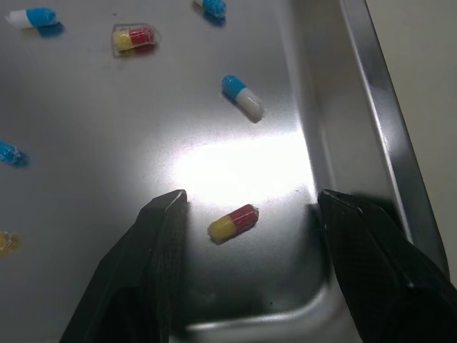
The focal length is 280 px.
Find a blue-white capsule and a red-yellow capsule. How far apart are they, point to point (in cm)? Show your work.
Blue-white capsule: pixel (242, 96), depth ≈ 11.7 cm
Red-yellow capsule: pixel (233, 222), depth ≈ 10.2 cm
Gap across the image ≈ 4.9 cm
Depth gap = 11.7 − 10.2 = 1.5 cm
Total distance = √(gap across the image² + depth gap²) = √(4.9² + 1.5²) = 5.1 cm
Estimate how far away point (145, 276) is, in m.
0.061
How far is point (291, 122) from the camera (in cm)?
12.1
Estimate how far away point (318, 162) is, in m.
0.114
